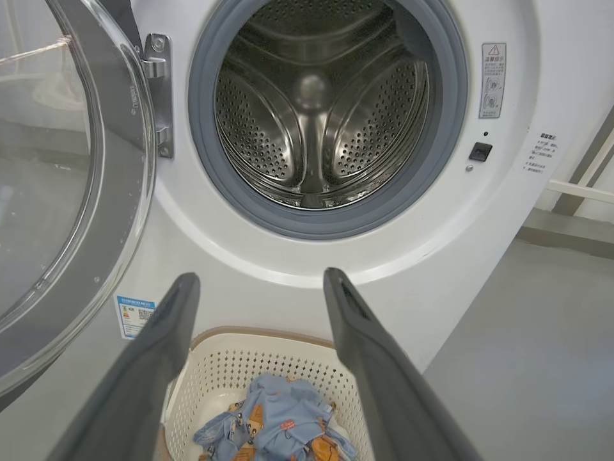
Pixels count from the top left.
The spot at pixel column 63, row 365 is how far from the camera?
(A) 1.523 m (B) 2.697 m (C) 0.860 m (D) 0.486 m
D

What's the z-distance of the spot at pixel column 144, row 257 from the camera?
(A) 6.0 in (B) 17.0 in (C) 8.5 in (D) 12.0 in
B

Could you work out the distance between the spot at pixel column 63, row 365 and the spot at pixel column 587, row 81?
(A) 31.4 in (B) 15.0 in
A

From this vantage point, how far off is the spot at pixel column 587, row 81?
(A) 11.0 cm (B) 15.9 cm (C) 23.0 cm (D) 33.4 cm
D

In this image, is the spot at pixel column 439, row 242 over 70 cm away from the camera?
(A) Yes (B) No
B

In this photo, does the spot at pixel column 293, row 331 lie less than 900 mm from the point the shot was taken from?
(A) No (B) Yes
B

